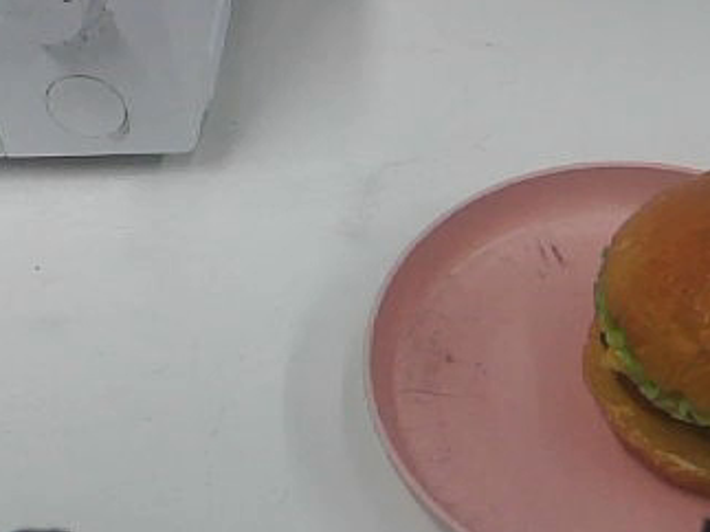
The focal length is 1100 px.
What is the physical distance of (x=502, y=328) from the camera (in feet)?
1.501

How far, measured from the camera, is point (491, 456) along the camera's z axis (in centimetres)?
41.6

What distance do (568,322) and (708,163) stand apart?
5.03 inches

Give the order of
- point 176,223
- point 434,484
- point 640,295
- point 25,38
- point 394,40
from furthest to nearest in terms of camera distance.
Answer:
1. point 394,40
2. point 176,223
3. point 25,38
4. point 434,484
5. point 640,295

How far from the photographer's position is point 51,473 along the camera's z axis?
0.428 metres

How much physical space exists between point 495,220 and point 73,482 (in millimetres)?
205

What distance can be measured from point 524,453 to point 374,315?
0.260 feet

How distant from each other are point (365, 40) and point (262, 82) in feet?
0.210

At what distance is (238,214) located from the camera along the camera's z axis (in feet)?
1.712

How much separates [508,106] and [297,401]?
8.16 inches

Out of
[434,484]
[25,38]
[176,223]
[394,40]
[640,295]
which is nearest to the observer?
[640,295]

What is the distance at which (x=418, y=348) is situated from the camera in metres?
0.447

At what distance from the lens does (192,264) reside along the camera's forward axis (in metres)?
0.501

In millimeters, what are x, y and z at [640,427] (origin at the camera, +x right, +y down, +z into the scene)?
(103, 58, 393)

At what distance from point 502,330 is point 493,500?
8.2 centimetres

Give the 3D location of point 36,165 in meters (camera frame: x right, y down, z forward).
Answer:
(-0.158, -0.049, 0.555)

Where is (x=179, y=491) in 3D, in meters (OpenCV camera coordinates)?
(-0.067, 0.086, 0.418)

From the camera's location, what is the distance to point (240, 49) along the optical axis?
24.00 inches

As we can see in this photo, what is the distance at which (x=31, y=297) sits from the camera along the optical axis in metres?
0.494

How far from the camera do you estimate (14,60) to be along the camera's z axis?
492mm

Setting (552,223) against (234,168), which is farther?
(234,168)

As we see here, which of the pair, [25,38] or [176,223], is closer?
[25,38]

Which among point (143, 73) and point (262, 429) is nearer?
point (262, 429)
